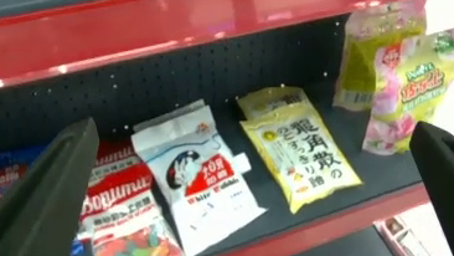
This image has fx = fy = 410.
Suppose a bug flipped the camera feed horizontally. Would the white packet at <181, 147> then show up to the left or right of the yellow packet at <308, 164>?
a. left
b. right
b
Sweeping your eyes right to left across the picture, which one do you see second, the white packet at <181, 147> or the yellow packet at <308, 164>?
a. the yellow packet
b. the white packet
b
